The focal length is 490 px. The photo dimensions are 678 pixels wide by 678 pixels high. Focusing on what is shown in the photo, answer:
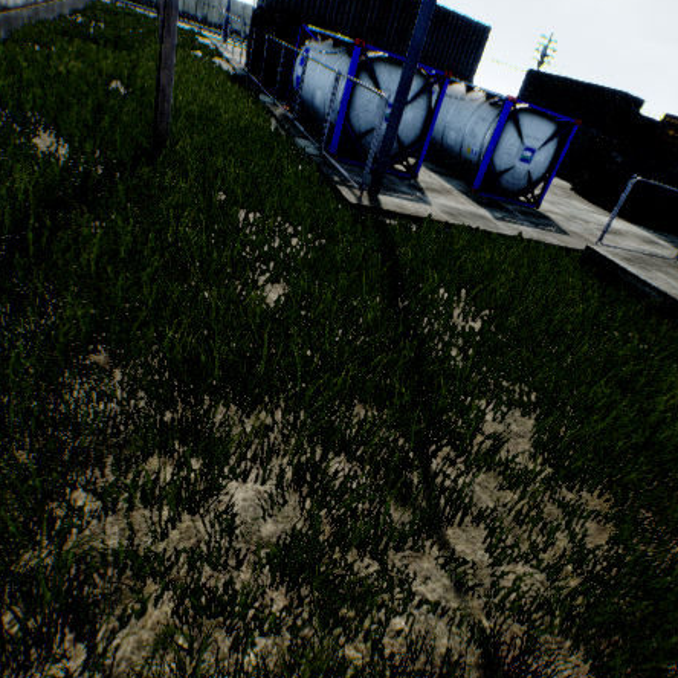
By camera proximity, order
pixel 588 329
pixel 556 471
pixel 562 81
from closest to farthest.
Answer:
pixel 556 471, pixel 588 329, pixel 562 81

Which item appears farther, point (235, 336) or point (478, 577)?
point (235, 336)

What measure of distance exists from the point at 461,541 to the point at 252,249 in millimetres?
5144

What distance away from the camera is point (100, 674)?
2530 mm

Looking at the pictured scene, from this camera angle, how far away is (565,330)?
7.76m

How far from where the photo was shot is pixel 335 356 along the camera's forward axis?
505cm

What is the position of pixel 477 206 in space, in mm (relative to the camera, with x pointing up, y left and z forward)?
(3947, -4192, 14558)

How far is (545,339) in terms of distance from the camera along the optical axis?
23.0ft

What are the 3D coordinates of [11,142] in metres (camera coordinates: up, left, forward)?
(3.15, 5.26, 8.44)

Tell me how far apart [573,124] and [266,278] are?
14.3m

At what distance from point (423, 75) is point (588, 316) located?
9.48 m

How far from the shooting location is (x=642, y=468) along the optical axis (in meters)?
4.84

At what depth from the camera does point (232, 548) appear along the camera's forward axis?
118 inches

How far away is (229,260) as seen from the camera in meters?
6.49

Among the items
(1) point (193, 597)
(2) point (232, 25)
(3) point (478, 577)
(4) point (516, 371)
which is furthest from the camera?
(2) point (232, 25)

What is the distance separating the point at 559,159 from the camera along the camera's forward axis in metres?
16.5

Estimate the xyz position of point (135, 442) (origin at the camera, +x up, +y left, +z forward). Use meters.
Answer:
(-0.75, 1.45, 3.59)

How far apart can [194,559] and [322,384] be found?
2056 mm

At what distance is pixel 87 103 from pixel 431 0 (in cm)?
768

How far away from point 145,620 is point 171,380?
1.87 metres

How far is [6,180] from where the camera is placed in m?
6.41

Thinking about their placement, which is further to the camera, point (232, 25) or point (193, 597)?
point (232, 25)

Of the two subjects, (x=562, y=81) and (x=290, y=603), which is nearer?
(x=290, y=603)
